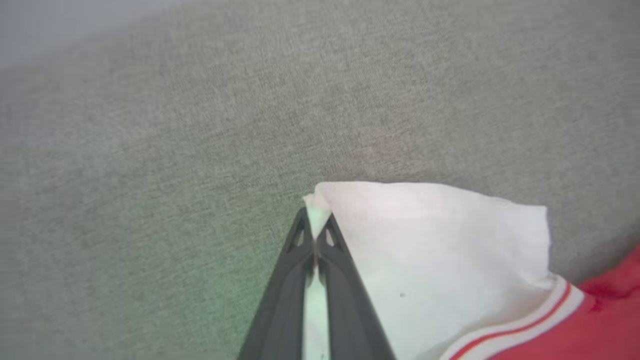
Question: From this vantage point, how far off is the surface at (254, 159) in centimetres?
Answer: 12.5 centimetres.

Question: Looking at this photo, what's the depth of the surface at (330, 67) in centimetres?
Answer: 13.2 centimetres.

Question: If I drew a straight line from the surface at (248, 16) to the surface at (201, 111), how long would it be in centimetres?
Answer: 6.1 centimetres.

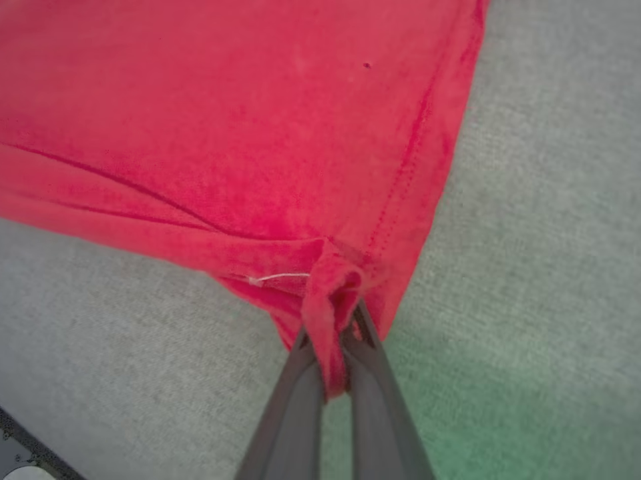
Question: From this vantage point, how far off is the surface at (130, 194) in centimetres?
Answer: 14.0 centimetres.

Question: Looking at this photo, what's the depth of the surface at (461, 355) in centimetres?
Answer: 11.0 centimetres.

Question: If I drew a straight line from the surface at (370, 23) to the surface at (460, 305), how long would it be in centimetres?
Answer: 10.9 centimetres.

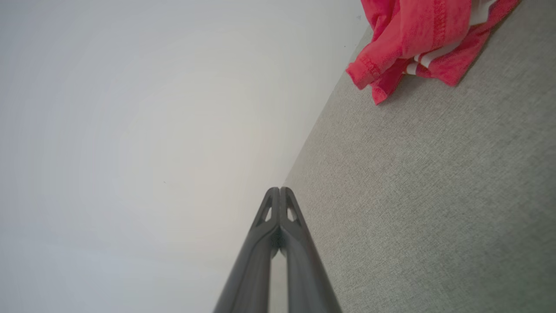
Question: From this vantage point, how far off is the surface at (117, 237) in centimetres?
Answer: 75.4 centimetres.

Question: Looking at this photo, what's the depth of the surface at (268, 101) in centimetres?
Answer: 59.3 centimetres.

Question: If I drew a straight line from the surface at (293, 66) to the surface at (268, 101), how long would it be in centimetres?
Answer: 11.0 centimetres.

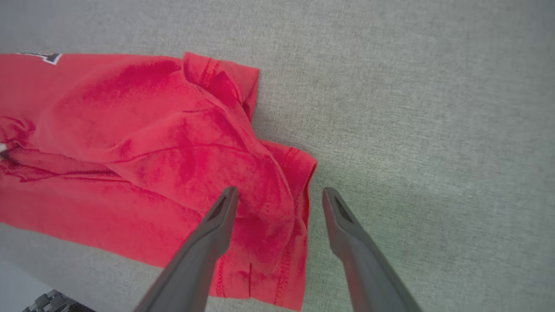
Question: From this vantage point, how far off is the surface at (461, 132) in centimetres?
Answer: 13.2 centimetres.

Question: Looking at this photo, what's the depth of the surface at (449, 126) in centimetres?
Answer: 13.3 centimetres.

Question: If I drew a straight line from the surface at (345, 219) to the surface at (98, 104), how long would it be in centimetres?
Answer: 17.6 centimetres.

